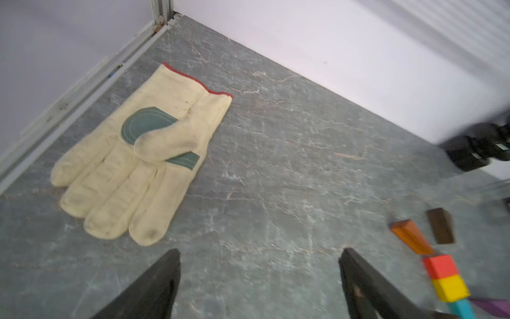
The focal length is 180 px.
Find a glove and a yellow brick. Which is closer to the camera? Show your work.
Glove: pixel (128, 183), depth ~ 20.9 cm
Yellow brick: pixel (450, 287), depth ~ 29.7 cm
Comparison: 20.9 < 29.7
Answer: glove
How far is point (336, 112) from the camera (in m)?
0.441
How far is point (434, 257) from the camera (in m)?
0.316
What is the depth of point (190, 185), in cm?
24.5
